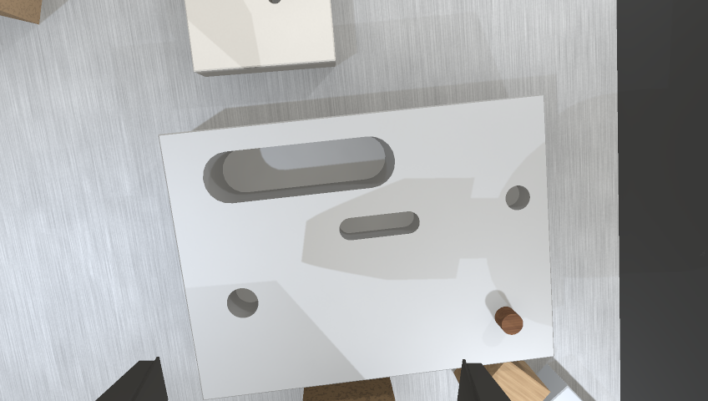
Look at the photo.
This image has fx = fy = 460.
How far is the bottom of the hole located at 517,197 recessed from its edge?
1.0 cm

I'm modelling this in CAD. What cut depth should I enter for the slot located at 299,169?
3.2 cm

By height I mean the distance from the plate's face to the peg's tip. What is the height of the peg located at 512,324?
0.8 cm

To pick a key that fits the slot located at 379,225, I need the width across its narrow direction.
0.9 cm

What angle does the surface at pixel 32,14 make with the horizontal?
90°

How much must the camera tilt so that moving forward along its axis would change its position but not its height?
81°

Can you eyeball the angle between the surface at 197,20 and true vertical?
90°

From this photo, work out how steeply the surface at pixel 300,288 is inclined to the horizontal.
0°

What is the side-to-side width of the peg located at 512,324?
0.9 cm

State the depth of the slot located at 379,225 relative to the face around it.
1.3 cm

